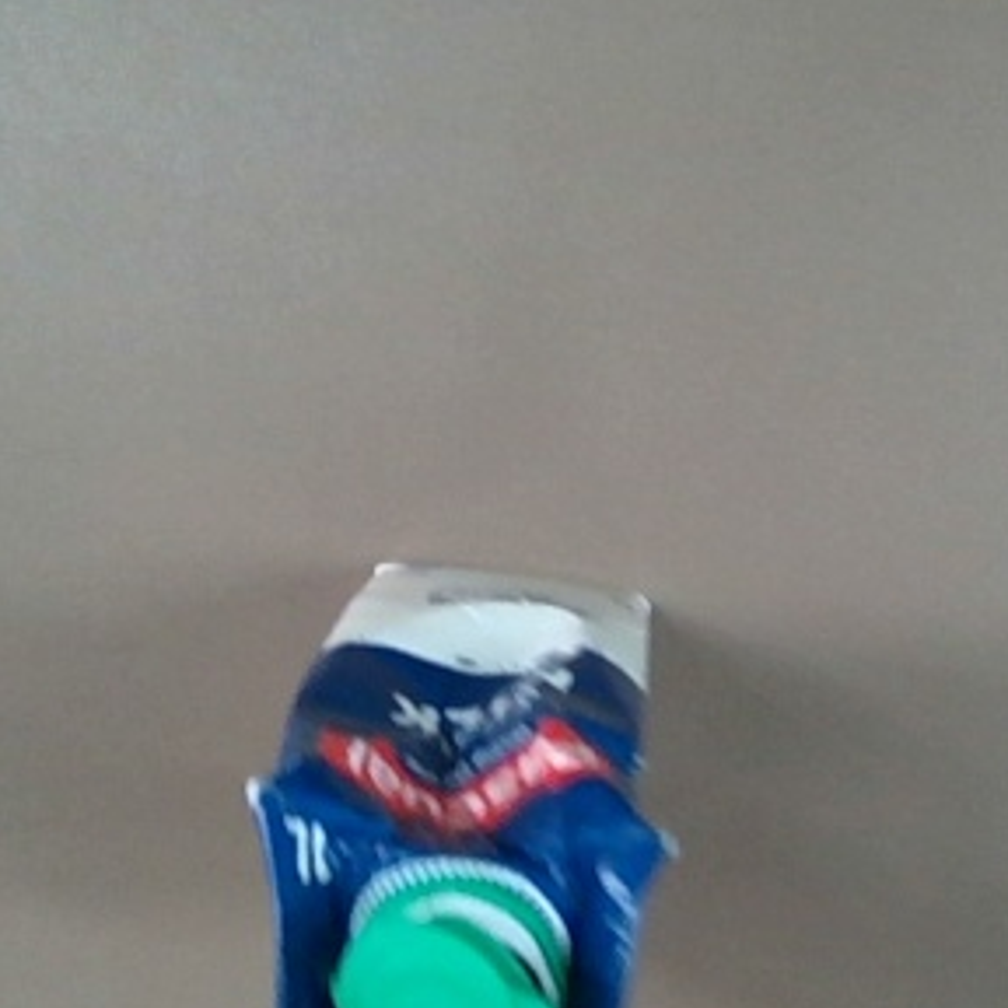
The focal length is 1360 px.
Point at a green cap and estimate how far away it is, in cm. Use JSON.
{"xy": [456, 960], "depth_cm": 17.6}
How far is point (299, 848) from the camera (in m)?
0.188
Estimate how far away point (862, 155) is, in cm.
34.0
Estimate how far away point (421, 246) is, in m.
0.350
